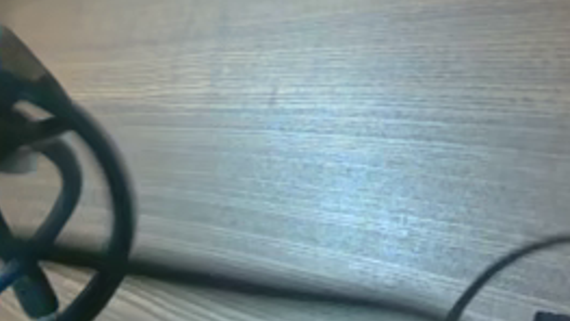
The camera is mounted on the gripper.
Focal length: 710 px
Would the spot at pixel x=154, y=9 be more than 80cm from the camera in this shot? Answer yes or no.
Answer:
no
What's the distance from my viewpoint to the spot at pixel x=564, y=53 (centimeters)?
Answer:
The camera is 33.7cm from the spot at pixel x=564, y=53.
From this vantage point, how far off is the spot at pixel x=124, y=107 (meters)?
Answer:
Roughly 0.546m.
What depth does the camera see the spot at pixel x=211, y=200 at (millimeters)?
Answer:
The camera is 459mm from the spot at pixel x=211, y=200.
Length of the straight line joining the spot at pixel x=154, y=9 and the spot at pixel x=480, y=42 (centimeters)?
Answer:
It comes to 28.3cm.
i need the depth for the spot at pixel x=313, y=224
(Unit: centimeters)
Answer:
Approximately 40.4cm.
